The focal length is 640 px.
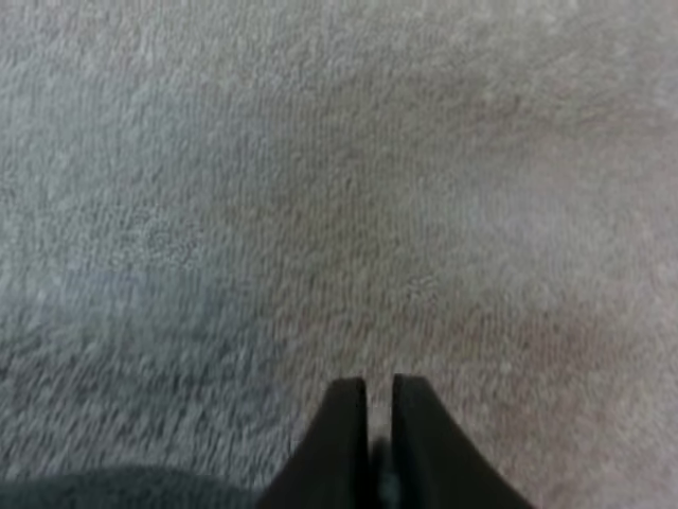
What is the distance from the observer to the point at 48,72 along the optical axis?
23.3 centimetres

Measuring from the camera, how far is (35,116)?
229mm

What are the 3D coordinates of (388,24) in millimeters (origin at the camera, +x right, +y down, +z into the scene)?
(16, -94, 255)

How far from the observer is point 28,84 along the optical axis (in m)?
0.23

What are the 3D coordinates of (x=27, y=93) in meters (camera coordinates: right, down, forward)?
(-0.114, -0.061, 0.231)

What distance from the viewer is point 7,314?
0.701 ft

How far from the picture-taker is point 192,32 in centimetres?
24.4

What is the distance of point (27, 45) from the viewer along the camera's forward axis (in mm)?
236

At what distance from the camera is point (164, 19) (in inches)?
9.64

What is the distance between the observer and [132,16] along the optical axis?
243 millimetres

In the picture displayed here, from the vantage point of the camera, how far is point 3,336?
0.21 metres
